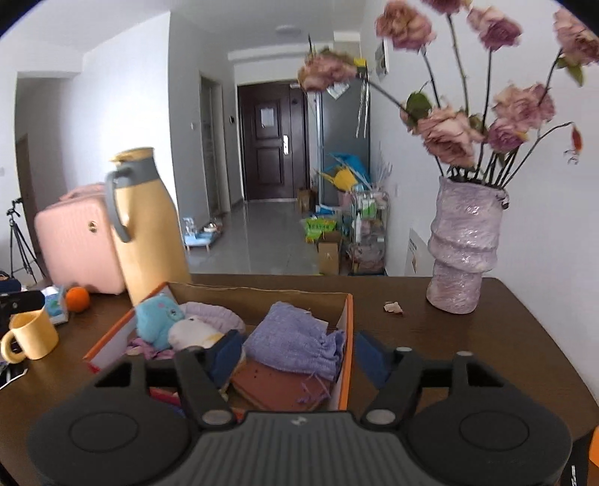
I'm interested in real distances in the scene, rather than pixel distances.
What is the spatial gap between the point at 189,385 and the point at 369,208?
183.7cm

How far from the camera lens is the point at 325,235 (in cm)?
226.0

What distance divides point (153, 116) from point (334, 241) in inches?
83.30

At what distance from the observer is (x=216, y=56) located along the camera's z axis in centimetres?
290.2

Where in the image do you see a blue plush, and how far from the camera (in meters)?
(155,318), 0.340 meters

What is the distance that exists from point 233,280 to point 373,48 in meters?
2.481

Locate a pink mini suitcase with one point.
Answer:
(75, 239)

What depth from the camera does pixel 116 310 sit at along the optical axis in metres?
0.488

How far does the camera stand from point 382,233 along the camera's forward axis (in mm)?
1967

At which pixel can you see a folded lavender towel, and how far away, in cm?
[296, 338], 31.7 cm

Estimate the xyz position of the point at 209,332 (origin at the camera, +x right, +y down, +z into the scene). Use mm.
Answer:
(-114, 77, 330)

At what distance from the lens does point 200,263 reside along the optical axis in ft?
8.287

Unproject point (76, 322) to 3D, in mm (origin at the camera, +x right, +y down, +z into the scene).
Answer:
(-473, 111, 440)

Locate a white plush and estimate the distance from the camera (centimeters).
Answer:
(193,329), 32.9 centimeters

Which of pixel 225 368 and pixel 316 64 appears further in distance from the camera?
pixel 316 64

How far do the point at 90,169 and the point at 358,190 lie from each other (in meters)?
2.969

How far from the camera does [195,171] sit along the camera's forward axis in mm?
2904

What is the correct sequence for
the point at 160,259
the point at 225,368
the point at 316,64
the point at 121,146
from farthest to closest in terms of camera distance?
the point at 121,146
the point at 160,259
the point at 316,64
the point at 225,368

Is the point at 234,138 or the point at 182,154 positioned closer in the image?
the point at 182,154

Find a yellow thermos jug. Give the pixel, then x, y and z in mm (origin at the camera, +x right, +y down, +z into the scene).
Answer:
[144,224], at (-262, -76, 412)

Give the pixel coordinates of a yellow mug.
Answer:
(32, 335)

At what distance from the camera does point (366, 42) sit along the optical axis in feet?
6.873

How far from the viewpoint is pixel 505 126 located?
0.234 metres
